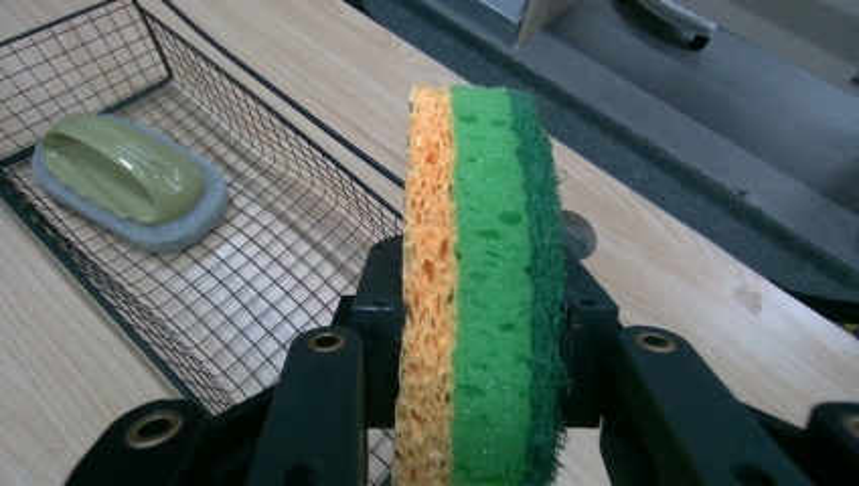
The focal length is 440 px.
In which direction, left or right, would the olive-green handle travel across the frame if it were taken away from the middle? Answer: left
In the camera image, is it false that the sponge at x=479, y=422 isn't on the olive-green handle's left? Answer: no
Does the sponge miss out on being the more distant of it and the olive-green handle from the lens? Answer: yes
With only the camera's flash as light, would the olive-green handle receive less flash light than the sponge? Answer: yes
